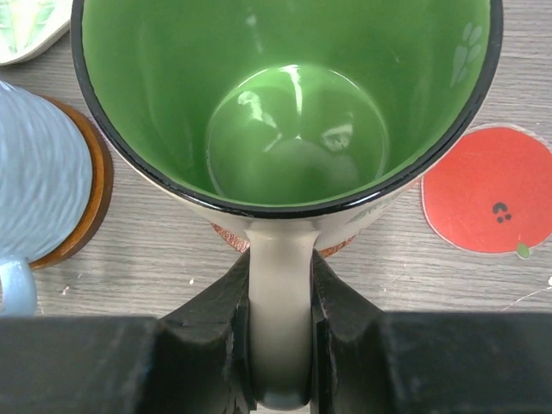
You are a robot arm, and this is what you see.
In this image, the depth of the surface at (x=309, y=367) is roughly 0.088 m.
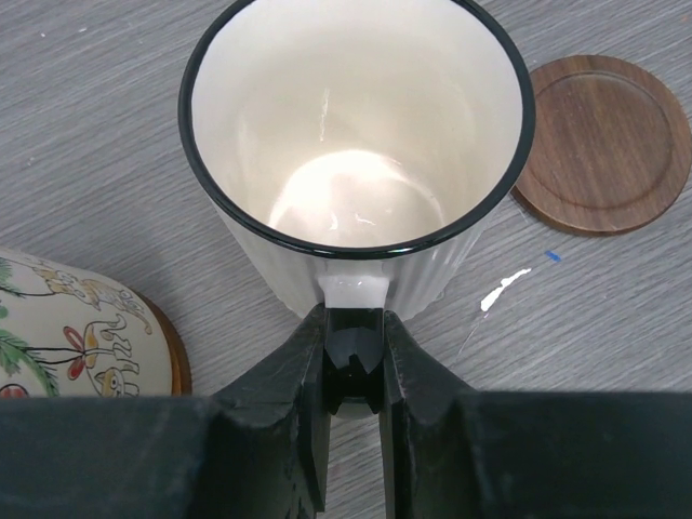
In this image, the depth of the surface at (x=589, y=205) is roughly 0.207 m.
